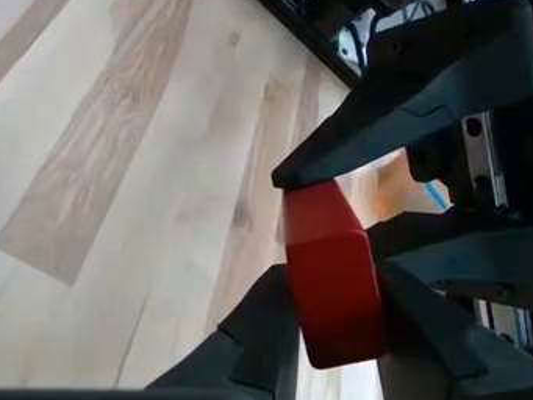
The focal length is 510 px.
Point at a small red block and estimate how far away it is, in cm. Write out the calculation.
Pixel: (329, 260)
Edges: (291, 282), (373, 265)
Size in pixels = √((373 - 291)² + (282 - 265)²) = 84 px
True size ≈ 1.4 cm
Depth = focal length · true size / size in pixels = 510 · 1.4 / 84 = 8.5 cm
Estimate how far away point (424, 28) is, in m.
0.157
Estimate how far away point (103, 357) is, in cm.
27.0
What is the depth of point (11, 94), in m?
0.298
